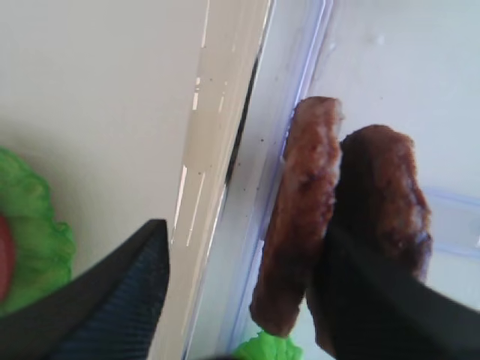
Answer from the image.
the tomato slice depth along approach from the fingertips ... 0.05 m
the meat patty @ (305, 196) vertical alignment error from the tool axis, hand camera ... up: 0.02 m
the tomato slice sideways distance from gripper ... left: 0.11 m
